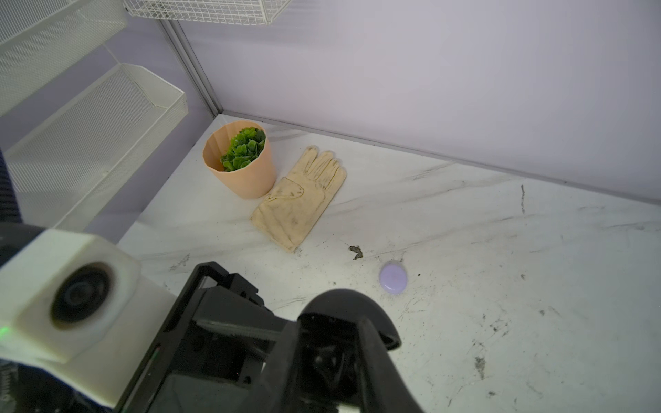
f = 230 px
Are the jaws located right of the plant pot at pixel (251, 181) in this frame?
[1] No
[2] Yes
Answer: [2] Yes
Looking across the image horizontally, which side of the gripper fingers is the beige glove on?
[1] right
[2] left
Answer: [2] left
